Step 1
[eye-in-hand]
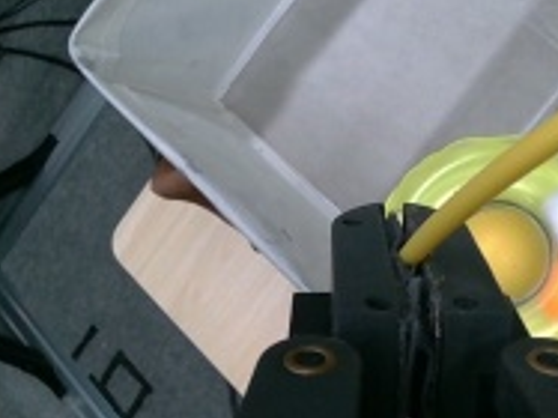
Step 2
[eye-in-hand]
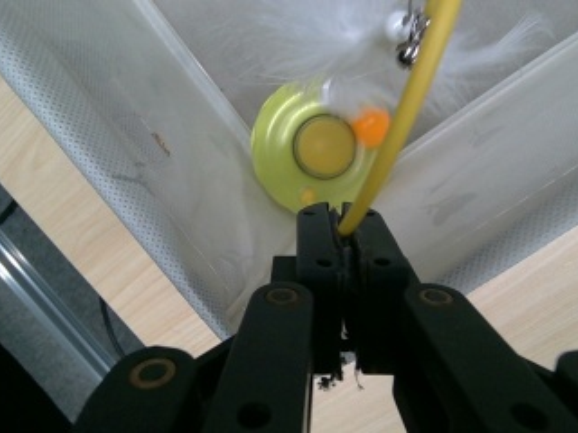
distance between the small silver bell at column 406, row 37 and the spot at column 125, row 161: 21.7 centimeters
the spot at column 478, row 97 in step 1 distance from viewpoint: 51.1 centimeters
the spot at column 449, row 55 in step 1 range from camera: 52.3 centimeters
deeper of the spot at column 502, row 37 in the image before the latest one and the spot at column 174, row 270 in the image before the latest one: the spot at column 174, row 270 in the image before the latest one
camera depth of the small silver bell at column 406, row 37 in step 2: 25.8 centimeters
